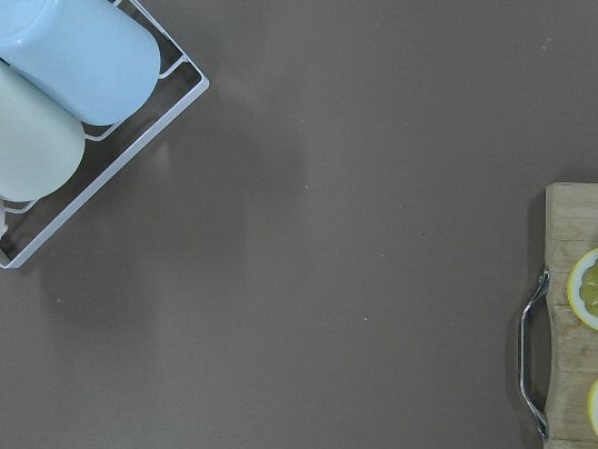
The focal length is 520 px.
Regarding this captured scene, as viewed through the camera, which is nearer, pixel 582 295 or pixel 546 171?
pixel 582 295

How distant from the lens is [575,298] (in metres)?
0.35

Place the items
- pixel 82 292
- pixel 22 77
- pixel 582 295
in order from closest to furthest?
1. pixel 22 77
2. pixel 582 295
3. pixel 82 292

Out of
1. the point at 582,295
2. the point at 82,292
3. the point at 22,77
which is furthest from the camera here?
the point at 82,292

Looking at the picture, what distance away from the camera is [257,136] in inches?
16.45

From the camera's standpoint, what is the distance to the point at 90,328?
1.408 ft

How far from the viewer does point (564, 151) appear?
37.6 cm

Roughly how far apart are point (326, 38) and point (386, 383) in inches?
10.77

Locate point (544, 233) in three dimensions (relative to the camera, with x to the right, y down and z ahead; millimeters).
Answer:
(179, 7, 374)

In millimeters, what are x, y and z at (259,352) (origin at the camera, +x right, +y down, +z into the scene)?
(-31, 100, 404)

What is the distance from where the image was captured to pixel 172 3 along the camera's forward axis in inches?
17.31

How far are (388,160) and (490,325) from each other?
0.14m

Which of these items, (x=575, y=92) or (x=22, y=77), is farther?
(x=575, y=92)

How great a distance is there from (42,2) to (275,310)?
0.26 metres

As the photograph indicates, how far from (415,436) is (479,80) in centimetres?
27.0

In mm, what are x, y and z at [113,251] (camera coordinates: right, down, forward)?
(-153, 22, 431)

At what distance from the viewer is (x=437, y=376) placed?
1.245 feet

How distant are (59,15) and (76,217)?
0.20 metres

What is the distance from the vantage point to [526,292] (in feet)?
1.23

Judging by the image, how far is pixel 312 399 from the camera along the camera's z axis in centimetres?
39.4

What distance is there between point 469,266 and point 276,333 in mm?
155

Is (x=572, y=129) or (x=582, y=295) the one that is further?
(x=572, y=129)

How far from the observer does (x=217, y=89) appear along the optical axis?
427 millimetres
